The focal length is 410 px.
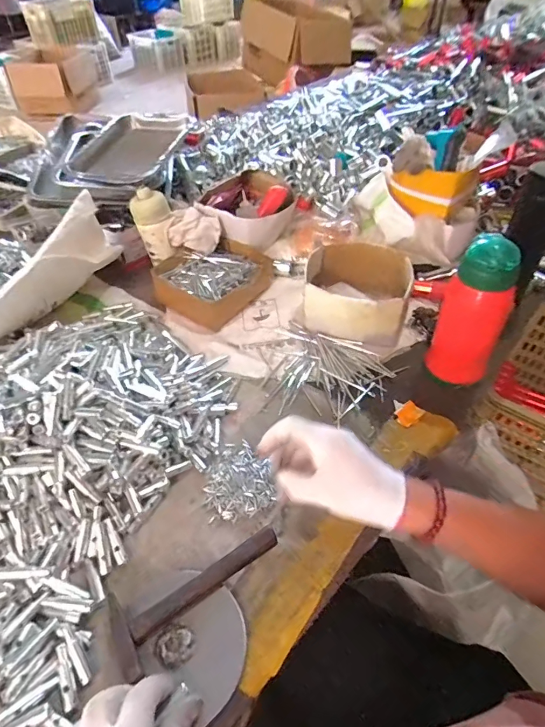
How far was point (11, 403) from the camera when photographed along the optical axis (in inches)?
19.23

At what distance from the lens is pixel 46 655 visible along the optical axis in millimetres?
379

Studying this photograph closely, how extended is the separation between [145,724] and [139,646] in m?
0.078

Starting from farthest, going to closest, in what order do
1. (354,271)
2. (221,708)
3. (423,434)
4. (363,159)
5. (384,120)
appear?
(384,120) → (363,159) → (354,271) → (423,434) → (221,708)

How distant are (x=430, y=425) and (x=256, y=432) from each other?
0.761ft

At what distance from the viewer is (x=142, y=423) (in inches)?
19.52

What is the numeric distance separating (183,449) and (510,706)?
432 millimetres

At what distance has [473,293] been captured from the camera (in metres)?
0.486

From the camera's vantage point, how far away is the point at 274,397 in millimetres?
596

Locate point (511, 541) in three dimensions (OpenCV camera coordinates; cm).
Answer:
(21.8, 16.3, 37.5)

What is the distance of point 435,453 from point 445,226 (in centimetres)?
42.9

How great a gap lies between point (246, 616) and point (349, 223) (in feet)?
2.165

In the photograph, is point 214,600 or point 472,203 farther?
point 472,203

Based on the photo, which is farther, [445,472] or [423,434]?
[445,472]

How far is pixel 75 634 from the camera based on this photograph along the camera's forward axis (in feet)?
1.266

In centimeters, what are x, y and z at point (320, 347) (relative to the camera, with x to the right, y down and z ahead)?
(7.7, -2.6, 65.3)

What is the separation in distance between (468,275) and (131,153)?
0.649 metres

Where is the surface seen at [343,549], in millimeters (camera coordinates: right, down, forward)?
(76, 197, 435)

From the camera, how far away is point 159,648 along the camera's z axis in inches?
14.68

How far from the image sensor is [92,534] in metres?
0.442

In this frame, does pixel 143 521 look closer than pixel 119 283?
Yes

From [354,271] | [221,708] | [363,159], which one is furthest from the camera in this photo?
[363,159]

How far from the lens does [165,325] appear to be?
69.6cm
